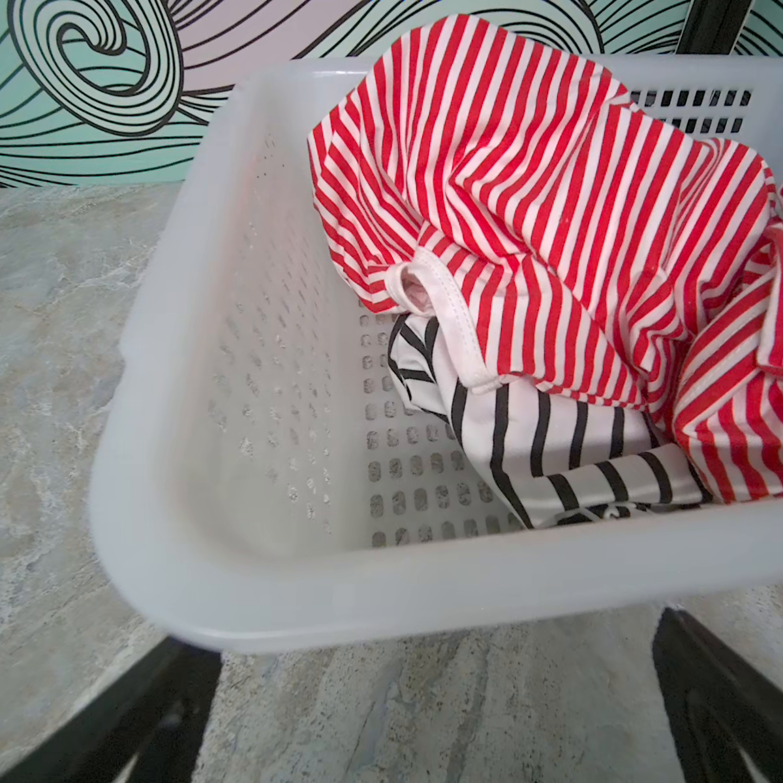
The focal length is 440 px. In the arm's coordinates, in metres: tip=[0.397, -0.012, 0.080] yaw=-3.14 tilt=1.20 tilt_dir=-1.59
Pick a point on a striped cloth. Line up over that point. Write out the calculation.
Striped cloth: pixel (528, 425)
Where the gripper would land: (428, 636)
Error right in the image ~ 0.042 m
Error up in the image ~ 0.081 m
Image right, in the arm's axes = (cos(yaw), sin(yaw)) = (cos(-3.14), sin(-3.14)) = (-1.000, -0.002)
Image up, in the arm's axes = (-sin(yaw), cos(yaw)) = (0.002, -1.000)
Move = error right * image right + error up * image up = 0.042 * (-1.000, -0.002) + 0.081 * (0.002, -1.000) = (-0.042, -0.081) m
New position = tip + move = (0.397, -0.012) + (-0.042, -0.081) = (0.355, -0.093) m
Distance to move = sqrt((-0.042)**2 + (-0.081)**2) = 0.091 m
Already lined up (within 0.02 m)? 0.091 >= 0.02, so no
